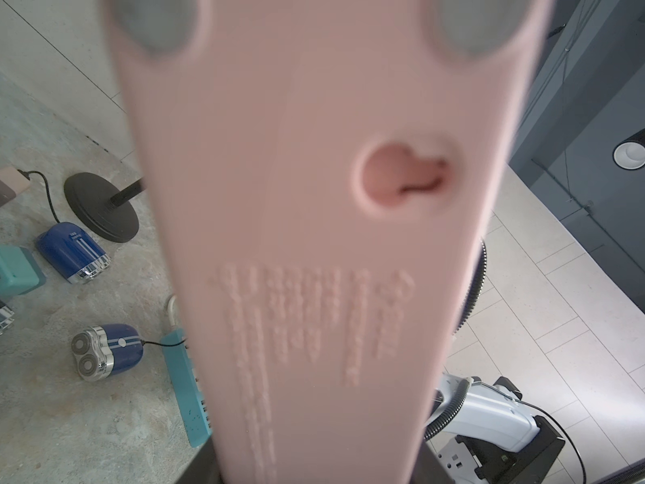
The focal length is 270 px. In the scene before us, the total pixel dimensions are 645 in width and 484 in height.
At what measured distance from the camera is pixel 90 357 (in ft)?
0.921

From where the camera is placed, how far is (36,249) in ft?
0.944

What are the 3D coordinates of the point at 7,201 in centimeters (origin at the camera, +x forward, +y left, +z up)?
(27.2, 32.1, 3.9)

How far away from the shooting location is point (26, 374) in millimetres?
225

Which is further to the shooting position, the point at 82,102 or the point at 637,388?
the point at 637,388

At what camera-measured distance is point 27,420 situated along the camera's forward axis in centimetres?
21.1

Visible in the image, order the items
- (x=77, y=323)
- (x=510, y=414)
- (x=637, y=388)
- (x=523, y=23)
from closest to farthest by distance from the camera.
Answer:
(x=523, y=23), (x=77, y=323), (x=510, y=414), (x=637, y=388)

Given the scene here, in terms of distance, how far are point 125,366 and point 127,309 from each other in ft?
0.272

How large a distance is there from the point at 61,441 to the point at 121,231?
0.272 meters

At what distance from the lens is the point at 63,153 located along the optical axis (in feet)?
1.258

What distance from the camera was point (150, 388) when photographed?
0.334 meters

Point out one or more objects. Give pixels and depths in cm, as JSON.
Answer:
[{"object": "blue electric shaver", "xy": [106, 352], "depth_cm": 28.9}, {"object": "teal power strip", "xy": [190, 389], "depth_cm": 36.5}]

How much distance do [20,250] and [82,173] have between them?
17.7 centimetres

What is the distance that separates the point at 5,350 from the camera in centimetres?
22.0

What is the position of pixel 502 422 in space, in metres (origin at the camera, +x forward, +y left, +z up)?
(0.324, -0.220, -0.206)

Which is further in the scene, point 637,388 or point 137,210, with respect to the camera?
point 637,388

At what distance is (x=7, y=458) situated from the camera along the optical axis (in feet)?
0.624

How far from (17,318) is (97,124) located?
40.7 cm
